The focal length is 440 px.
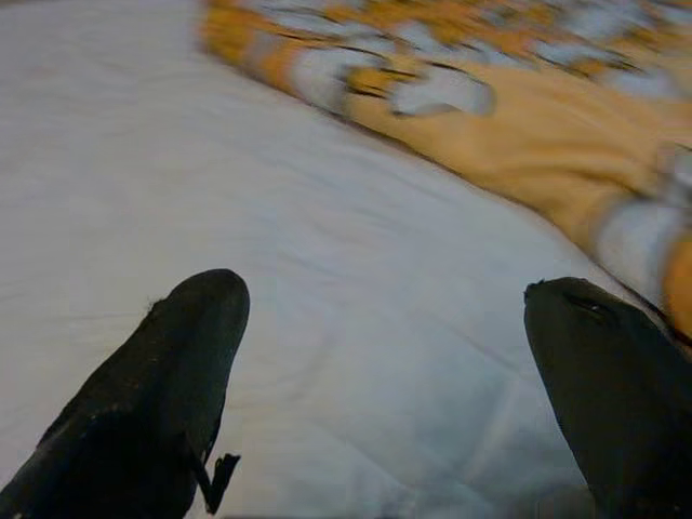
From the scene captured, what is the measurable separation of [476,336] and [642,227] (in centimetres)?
16.4

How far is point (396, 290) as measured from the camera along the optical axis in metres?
0.345

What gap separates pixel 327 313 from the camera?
12.92 inches

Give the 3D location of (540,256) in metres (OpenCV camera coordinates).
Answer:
(0.161, -0.001, 0.370)

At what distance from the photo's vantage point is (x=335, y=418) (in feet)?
0.943

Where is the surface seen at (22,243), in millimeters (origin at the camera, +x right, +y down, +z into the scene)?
(-282, -12, 372)

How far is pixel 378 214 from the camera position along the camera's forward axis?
406 millimetres

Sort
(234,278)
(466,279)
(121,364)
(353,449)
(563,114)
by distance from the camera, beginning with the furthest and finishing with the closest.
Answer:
(563,114) → (466,279) → (353,449) → (234,278) → (121,364)

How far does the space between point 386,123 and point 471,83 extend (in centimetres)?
12.2

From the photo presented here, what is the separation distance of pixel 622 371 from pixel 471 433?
0.865 ft

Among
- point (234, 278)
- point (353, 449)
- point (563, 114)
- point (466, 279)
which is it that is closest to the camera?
point (234, 278)

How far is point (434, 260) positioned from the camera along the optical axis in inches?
14.46

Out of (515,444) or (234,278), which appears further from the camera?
(515,444)

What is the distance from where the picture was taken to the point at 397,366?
0.309 metres

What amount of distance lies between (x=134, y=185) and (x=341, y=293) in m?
0.251

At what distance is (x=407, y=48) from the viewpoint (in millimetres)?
666

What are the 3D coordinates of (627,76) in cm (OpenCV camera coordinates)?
(37.5, -24.7, 58.8)

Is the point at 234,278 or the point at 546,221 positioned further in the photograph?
the point at 546,221

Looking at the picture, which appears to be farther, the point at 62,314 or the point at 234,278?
the point at 62,314

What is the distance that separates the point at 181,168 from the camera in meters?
0.459

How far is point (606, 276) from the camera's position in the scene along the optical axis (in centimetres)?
35.1

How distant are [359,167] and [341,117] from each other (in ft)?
0.343

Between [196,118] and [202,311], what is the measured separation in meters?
0.519
